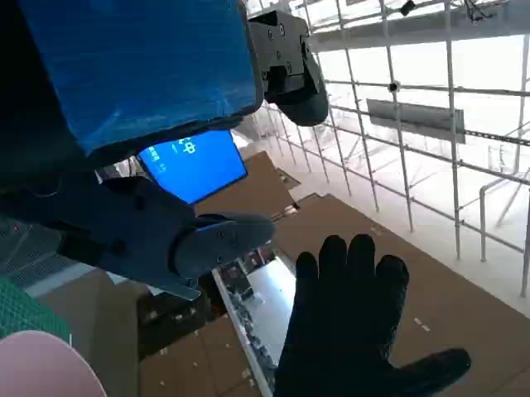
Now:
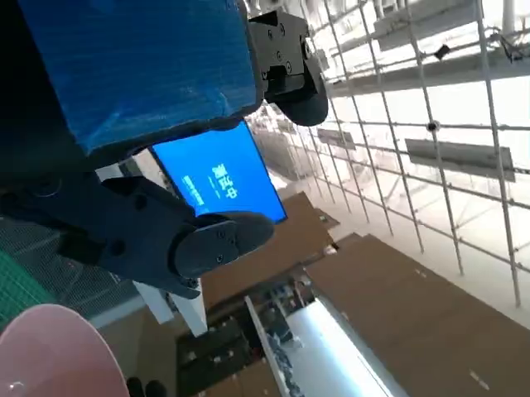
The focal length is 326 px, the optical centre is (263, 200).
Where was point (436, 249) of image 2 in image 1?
[390, 208]
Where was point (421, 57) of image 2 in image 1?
[387, 13]
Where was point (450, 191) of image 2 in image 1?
[406, 152]
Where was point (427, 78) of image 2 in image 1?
[391, 36]
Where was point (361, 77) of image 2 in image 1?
[325, 32]
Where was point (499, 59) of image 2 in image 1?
[461, 19]
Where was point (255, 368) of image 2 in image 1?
[217, 324]
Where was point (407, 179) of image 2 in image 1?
[367, 139]
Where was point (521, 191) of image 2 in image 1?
[470, 153]
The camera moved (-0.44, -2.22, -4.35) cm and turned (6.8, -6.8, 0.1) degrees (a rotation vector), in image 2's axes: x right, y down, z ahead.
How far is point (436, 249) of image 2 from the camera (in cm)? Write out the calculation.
In image 1: (390, 208)
Lens distortion: small
Corrected for the turn = (390, 208) rotated by (-6.8, 6.8, -0.1) degrees = (439, 248)
Disparity in x = 439 - 436 = 3 px, too small to triangulate
Depth by eye ~ 365.7 cm
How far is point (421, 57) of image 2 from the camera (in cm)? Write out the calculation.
In image 1: (387, 13)
Lens distortion: small
Corrected for the turn = (387, 13) rotated by (-6.8, 6.8, -0.1) degrees = (424, 53)
Disparity in y = 53 - 57 = -4 px, too small to triangulate
Depth by eye ~ 281.5 cm
